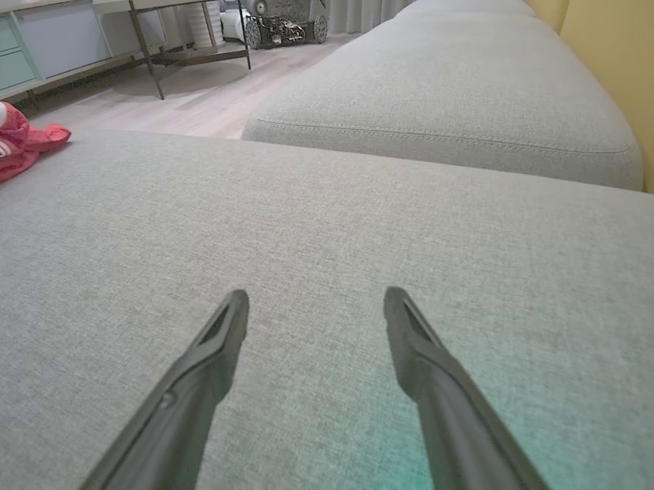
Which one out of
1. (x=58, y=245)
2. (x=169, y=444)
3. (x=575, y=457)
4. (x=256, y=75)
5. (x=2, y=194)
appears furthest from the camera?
(x=256, y=75)

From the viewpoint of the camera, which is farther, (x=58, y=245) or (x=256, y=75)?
(x=256, y=75)

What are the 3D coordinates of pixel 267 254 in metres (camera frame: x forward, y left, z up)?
(0.184, 0.033, -0.005)

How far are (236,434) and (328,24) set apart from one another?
3854 mm

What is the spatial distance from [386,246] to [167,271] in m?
0.12

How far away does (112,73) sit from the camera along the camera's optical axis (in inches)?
97.87

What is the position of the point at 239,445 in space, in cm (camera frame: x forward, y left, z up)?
(10.6, 2.9, -6.7)

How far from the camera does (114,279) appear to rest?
0.17 meters

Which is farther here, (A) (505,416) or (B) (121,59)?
(B) (121,59)

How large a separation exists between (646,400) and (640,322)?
0.131ft

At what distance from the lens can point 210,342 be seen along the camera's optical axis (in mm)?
83

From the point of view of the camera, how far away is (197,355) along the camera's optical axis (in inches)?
3.11

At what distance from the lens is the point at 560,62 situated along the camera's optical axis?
24.31 inches

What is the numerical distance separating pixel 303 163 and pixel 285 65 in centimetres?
239.1

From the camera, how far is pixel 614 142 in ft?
1.36

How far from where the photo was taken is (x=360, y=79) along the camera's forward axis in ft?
1.80

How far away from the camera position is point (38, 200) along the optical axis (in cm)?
25.6

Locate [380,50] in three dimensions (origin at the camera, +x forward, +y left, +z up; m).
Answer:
(0.689, -0.104, 0.381)

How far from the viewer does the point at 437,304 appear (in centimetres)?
15.0

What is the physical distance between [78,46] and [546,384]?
2.66 m

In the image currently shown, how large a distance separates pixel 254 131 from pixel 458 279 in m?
0.45

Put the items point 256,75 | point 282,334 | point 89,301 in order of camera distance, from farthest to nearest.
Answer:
1. point 256,75
2. point 89,301
3. point 282,334
